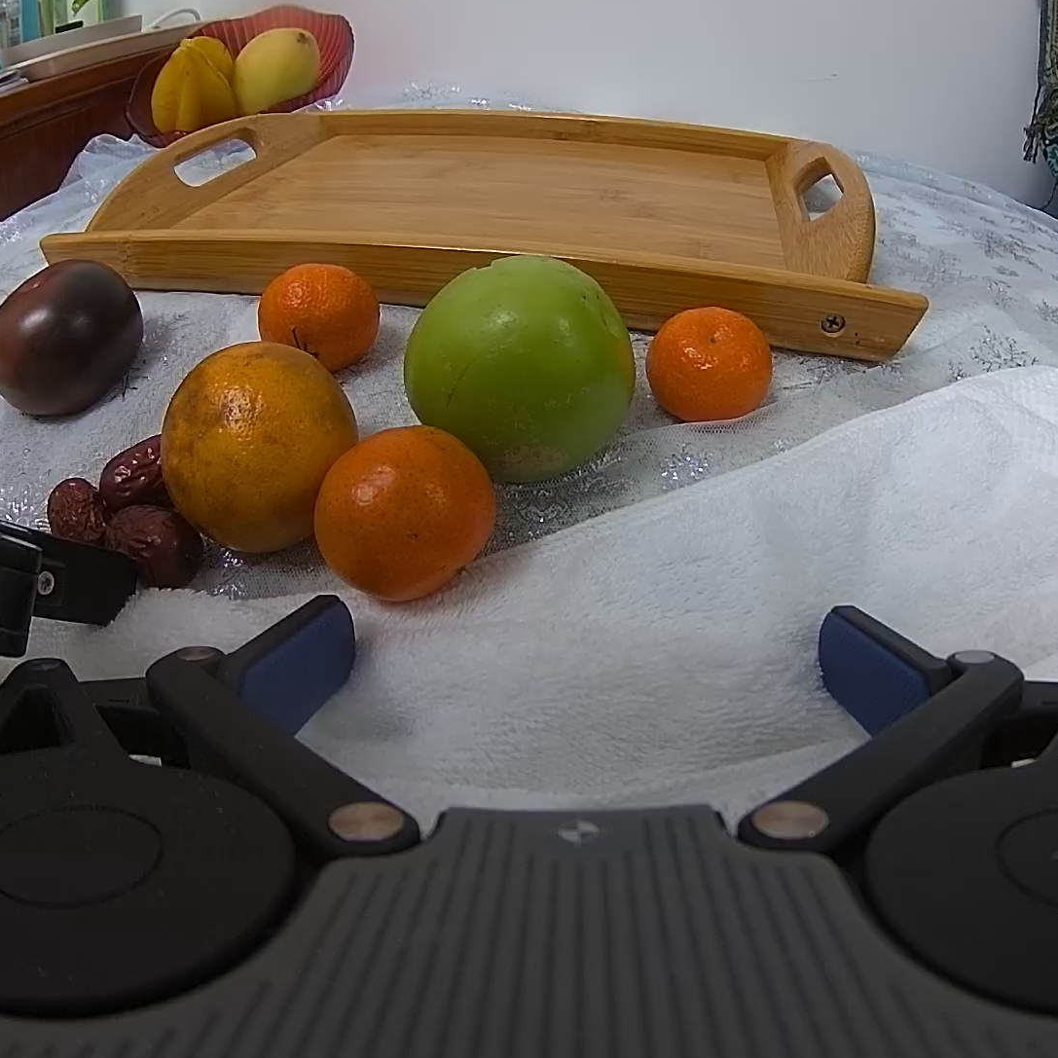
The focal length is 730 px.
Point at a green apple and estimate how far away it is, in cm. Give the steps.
Pixel: (522, 351)
Edge pixels: (435, 296), (615, 432)
Size in pixels = sqrt((615 - 435)**2 + (432 - 296)**2) = 226 px
True size ~ 5.6 cm
Depth = focal length * true size / size in pixels = 730 * 5.6 / 226 = 18.1 cm
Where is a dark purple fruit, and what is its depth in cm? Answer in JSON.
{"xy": [62, 338], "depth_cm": 19.7}
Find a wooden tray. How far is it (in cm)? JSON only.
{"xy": [674, 215], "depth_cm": 32.8}
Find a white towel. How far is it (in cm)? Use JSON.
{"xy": [636, 654], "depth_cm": 14.6}
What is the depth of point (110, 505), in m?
0.17
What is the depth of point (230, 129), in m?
0.38
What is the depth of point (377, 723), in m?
0.13
